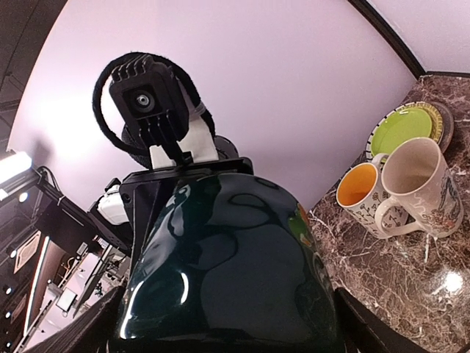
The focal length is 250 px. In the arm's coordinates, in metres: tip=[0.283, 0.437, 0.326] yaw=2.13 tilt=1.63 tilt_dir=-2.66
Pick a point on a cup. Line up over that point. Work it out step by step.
Cup: pixel (416, 176)
Going straight down, the gripper lands: below the image
Error right in the image ≈ 0.157 m
Error up in the image ≈ 0.215 m
Image right, in the arm's axes = (cos(yaw), sin(yaw)) = (cos(2.13), sin(2.13)) = (-0.531, 0.848)
Image up, in the arm's axes = (-sin(yaw), cos(yaw)) = (-0.848, -0.531)
Move = error right * image right + error up * image up = 0.157 * (-0.531, 0.848) + 0.215 * (-0.848, -0.531) = (-0.266, 0.019) m
Goal = tip + move = (0.283, 0.437) + (-0.266, 0.019) = (0.017, 0.456) m
Distance to move = sqrt((-0.266)^2 + 0.019^2) = 0.267 m
Lined up already (within 0.02 m)? 0.267 >= 0.02, so no
